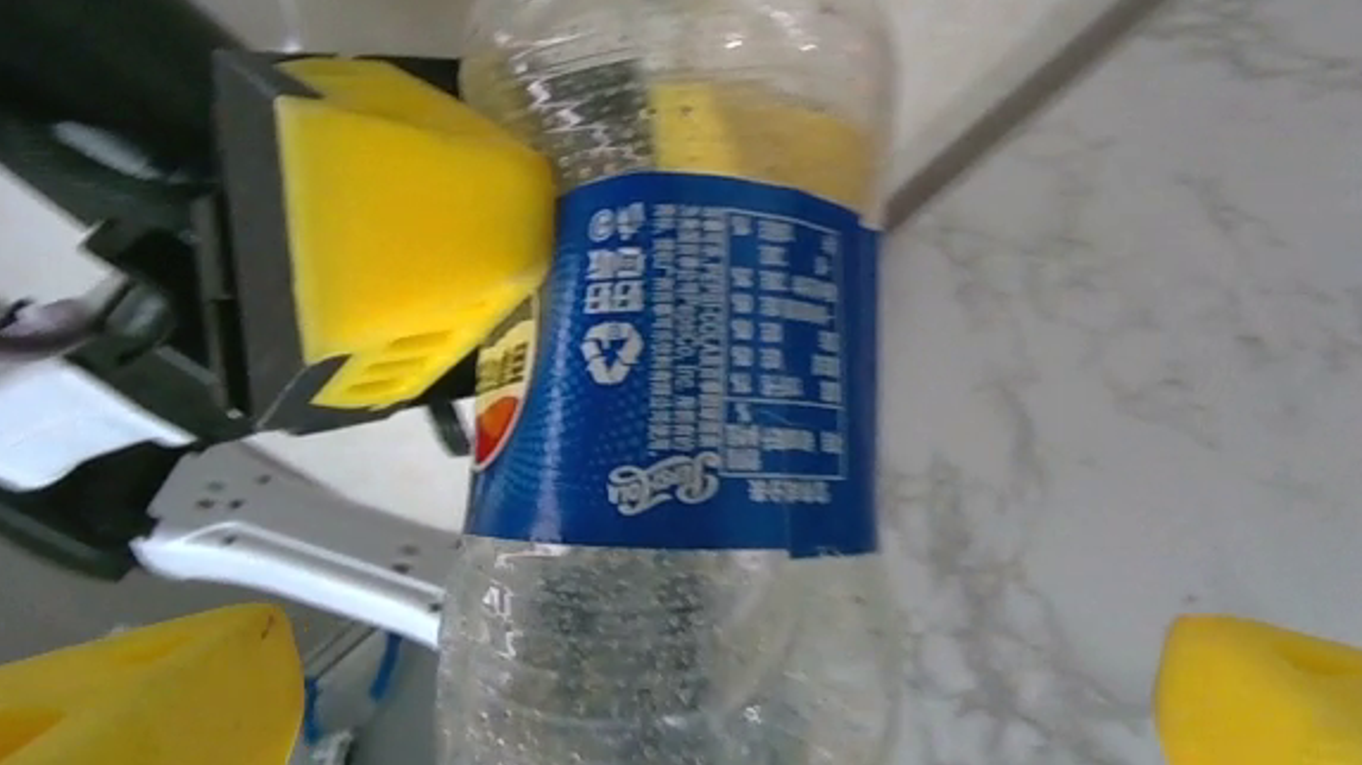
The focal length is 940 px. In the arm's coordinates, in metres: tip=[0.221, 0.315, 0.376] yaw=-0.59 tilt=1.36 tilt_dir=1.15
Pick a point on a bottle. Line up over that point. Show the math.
Bottle: pixel (676, 409)
Spot straight below the gripper: (840, 735)
Offset right in the image ≈ 0.000 m
Offset up in the image ≈ 0.025 m
Image right, in the arm's axes = (cos(yaw), sin(yaw)) = (cos(-0.59), sin(-0.59)) = (0.831, -0.556)
Image up, in the arm's axes = (-sin(yaw), cos(yaw)) = (0.556, 0.831)
Move = offset right · image right + offset up · image up = 0.000 · (0.831, -0.556) + 0.025 · (0.556, 0.831) = (0.014, 0.021) m
New position = tip + move = (0.221, 0.315) + (0.014, 0.021) = (0.235, 0.336) m
Distance to move = √(0.014² + 0.021²) = 0.025 m
Lined up to begin with (within 0.02 m)? 0.025 ≥ 0.02, so no
